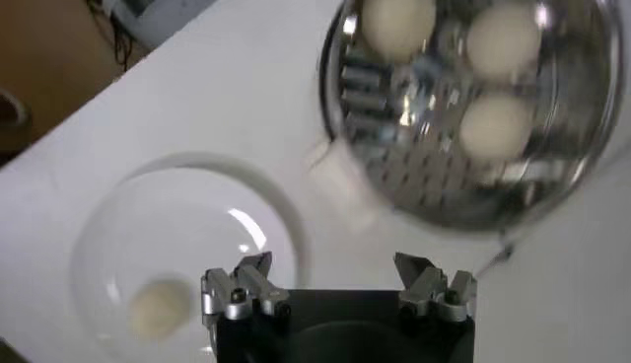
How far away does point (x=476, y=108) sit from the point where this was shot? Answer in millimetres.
Maybe 360 millimetres.

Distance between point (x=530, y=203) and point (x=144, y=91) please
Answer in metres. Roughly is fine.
About 0.50 metres, straight-line.

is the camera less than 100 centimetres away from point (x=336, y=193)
Yes

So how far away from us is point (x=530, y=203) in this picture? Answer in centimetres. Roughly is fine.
Roughly 33 centimetres from the viewpoint.

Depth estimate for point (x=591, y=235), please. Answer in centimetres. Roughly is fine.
Looks like 58 centimetres.

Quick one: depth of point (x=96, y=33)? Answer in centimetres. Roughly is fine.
Close to 109 centimetres.

